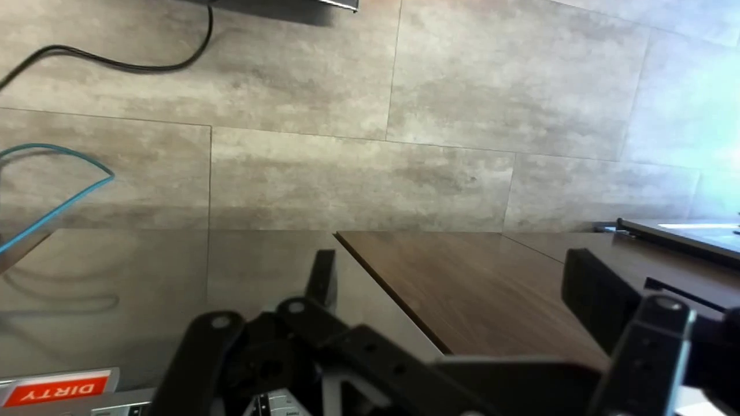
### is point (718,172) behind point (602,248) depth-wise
yes

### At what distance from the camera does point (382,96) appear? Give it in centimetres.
115

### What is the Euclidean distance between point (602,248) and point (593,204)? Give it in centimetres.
35

